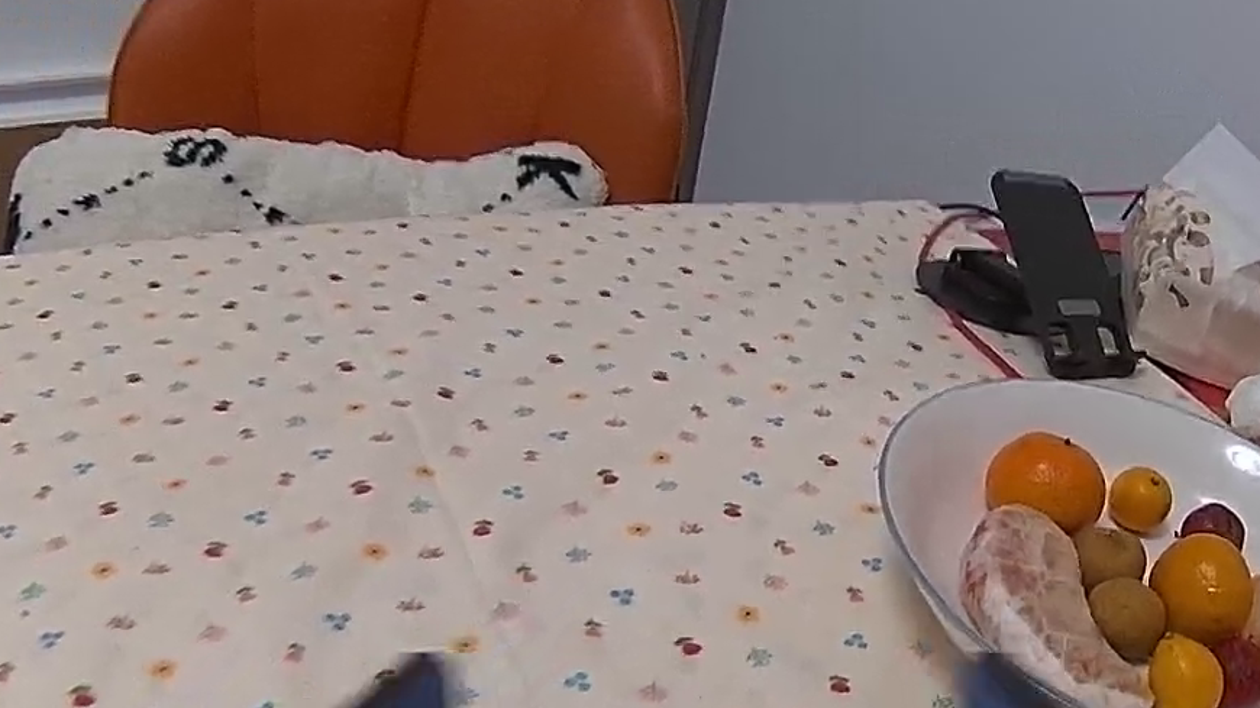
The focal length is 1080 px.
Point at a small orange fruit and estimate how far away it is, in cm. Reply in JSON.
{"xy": [1040, 471], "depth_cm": 36.7}
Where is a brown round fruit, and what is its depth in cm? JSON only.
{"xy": [1128, 614], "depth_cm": 32.0}
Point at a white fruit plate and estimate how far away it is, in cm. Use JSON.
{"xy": [936, 458], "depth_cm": 37.6}
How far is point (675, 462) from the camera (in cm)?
39.9
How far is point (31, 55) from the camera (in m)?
1.364
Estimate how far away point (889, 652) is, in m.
0.329
